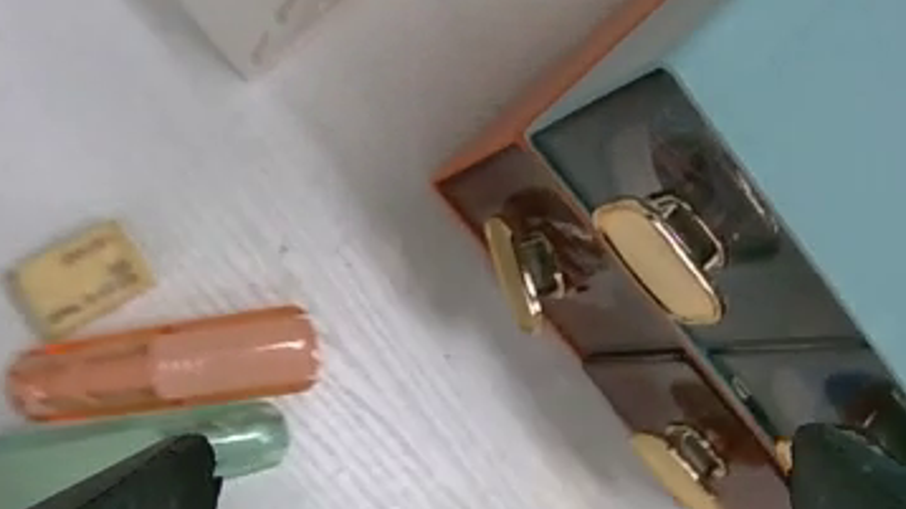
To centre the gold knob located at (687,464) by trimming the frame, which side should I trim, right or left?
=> left
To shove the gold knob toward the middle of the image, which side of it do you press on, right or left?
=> right
